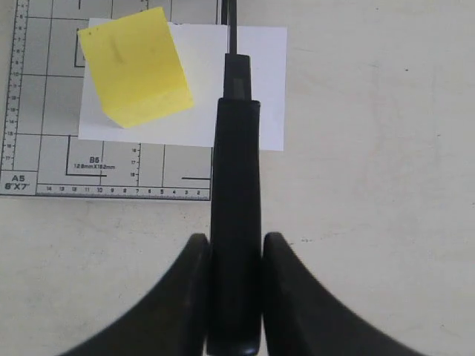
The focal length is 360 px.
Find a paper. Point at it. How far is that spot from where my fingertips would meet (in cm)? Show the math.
Where the fingertips would meet: pixel (234, 260), depth: about 12.0 cm
Paper: pixel (129, 51), depth: about 24.5 cm
Forward = object depth - fingertip depth = 24.5 - 12.0 = 12.5 cm
Right of the fingertips: about -7.1 cm
Down from the fingertips: about -10.7 cm
Distance = sqrt(forward^2 + right^2 + down^2) = sqrt(12.5^2 + (-7.1)^2 + (-10.7)^2) = 17.9 cm
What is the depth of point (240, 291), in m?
0.103
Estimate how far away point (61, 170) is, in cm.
29.5
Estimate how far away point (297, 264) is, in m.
0.096
